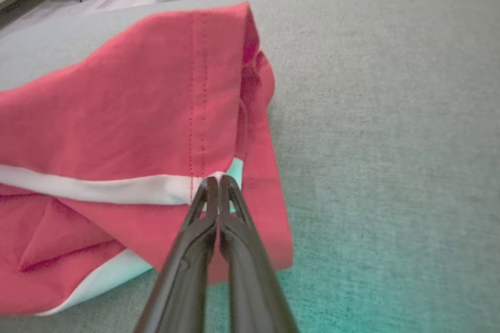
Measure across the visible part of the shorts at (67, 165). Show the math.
Physical size ≈ 10.8 cm
Edge pixels: (54, 72), (86, 298)
Size in the image = √((86 - 54)² + (298 - 72)²) = 228 px
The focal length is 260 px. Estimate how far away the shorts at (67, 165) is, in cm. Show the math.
Distance from the camera = focal length × physical size / size in the image = 260 × 10.8 / 228 = 12.3 cm
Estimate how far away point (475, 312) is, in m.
0.094
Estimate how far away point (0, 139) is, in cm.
13.2
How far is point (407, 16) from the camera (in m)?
0.210
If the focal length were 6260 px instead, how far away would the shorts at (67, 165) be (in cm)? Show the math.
Distance from the camera = focal length × physical size / size in the image = 6260 × 10.8 / 228 = 296.5 cm
